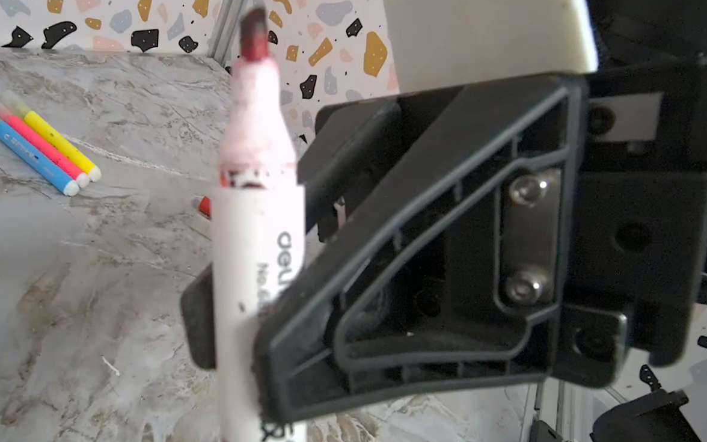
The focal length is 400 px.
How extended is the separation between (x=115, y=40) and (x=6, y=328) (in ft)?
1.684

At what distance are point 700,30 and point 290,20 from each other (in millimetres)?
689

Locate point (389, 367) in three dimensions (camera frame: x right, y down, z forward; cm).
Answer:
(0.7, 2.9, 8.6)

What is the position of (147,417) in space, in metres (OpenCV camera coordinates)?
(-0.142, 0.127, 0.251)

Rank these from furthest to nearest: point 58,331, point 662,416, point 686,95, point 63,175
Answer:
point 662,416 → point 63,175 → point 58,331 → point 686,95

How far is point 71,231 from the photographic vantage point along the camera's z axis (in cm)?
31.4

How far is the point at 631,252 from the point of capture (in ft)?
0.343

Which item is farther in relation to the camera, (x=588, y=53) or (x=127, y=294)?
(x=127, y=294)

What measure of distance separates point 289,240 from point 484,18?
0.247ft

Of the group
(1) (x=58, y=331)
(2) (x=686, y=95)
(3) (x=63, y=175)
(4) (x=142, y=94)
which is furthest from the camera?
(4) (x=142, y=94)

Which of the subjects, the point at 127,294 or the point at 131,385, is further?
the point at 127,294

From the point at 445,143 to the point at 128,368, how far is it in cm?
27.8

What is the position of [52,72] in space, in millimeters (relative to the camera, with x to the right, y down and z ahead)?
(-371, -173, 449)

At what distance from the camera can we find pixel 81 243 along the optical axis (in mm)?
312

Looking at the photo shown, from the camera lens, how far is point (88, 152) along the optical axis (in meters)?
0.392

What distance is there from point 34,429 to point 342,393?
247 mm

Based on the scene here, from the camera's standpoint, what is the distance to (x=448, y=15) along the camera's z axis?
0.112 m

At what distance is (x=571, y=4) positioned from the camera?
0.100 meters

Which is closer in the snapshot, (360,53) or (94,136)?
(94,136)

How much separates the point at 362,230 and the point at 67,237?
0.339m

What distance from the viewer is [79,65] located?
1.610 feet

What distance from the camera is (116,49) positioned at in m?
0.606

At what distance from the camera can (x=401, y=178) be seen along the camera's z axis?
0.084 metres
